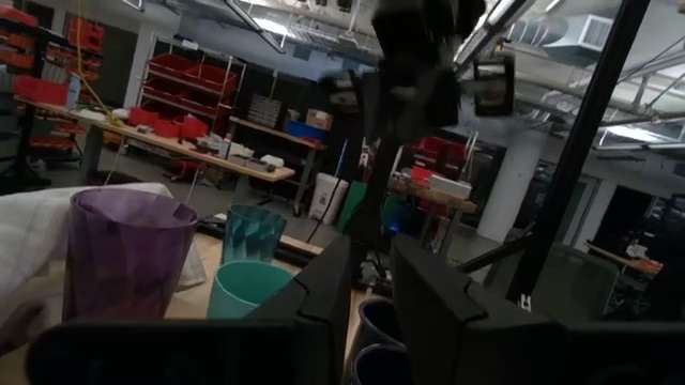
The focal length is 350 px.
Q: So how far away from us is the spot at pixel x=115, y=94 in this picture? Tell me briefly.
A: 4.33 m.
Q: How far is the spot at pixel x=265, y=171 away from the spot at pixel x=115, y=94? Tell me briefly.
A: Looks like 3.36 m.
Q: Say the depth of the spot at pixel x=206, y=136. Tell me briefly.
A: About 2.40 m from the camera.
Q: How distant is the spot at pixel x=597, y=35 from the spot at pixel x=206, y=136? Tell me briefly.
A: Approximately 3.47 m.
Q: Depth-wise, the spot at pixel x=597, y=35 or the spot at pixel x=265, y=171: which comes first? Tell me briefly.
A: The spot at pixel x=265, y=171, it seems.
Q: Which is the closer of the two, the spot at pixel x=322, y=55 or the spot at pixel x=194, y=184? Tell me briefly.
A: Pretty sure it's the spot at pixel x=194, y=184.
